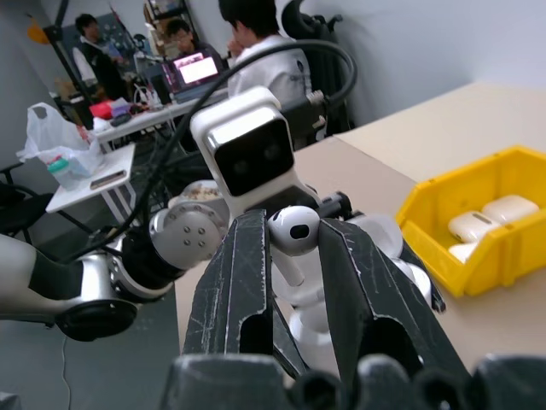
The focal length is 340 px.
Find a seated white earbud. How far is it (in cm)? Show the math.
Location: (294, 225)
Endpoints: (293, 207), (293, 255)
Apparent span = 255 − 207 = 48 px
Real span ≈ 1.4 cm
Depth = focal length × real span / apparent span = 340 × 1.4 / 48 = 9.9 cm
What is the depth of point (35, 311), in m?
0.274
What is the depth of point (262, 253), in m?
0.073
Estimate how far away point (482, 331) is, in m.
0.288
